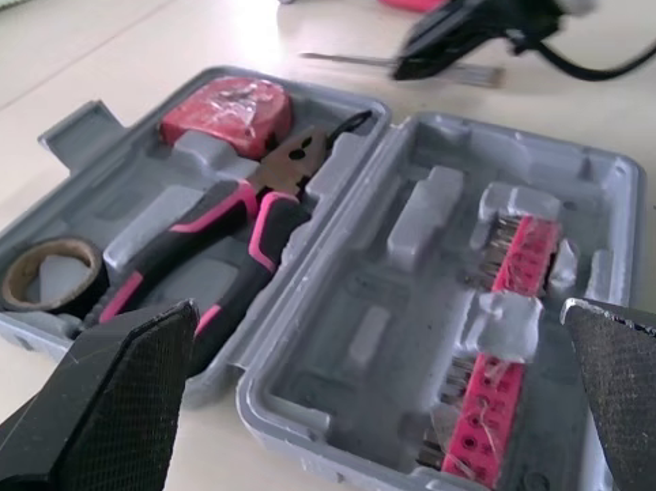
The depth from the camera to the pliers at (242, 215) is 0.248 meters.
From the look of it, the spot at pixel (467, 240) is 0.239 meters from the camera.
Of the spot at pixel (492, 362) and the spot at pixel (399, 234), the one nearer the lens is the spot at pixel (492, 362).
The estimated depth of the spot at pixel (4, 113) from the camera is 0.329 meters.
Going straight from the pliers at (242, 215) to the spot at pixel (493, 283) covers 0.113 meters.
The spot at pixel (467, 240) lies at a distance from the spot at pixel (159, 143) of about 0.167 meters.
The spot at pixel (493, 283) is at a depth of 0.217 meters.
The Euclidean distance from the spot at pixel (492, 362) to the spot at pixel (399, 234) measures 0.070 meters.
